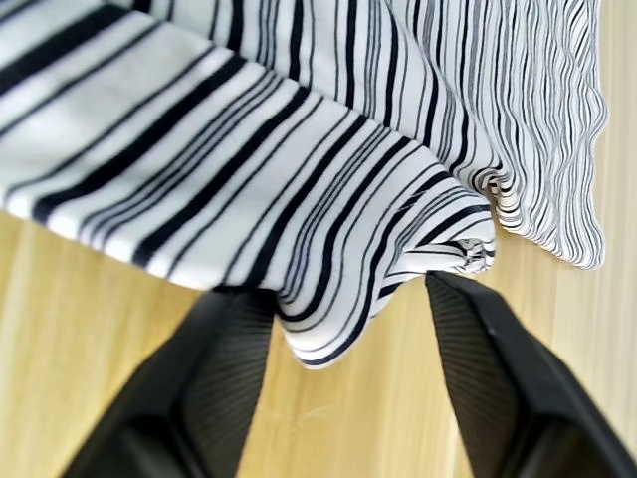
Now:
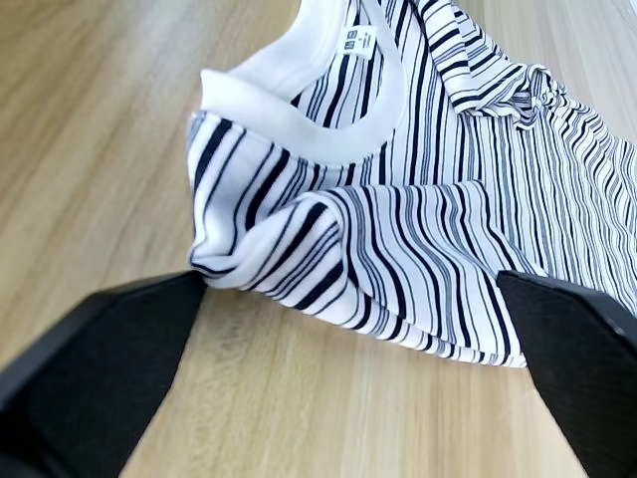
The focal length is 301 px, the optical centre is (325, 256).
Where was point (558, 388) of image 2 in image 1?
on the gripper
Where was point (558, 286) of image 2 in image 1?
on the gripper
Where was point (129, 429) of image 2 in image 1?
on the gripper
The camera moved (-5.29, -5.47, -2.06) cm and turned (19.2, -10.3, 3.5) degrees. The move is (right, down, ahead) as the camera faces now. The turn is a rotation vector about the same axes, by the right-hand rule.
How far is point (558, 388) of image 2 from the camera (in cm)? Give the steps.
Match in image 1: it moves with the camera, so can't triangulate
Estimated depth ≈ 7.0 cm
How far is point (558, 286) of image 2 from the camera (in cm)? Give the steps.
Match in image 1: it moves with the camera, so can't triangulate
Estimated depth ≈ 7.1 cm
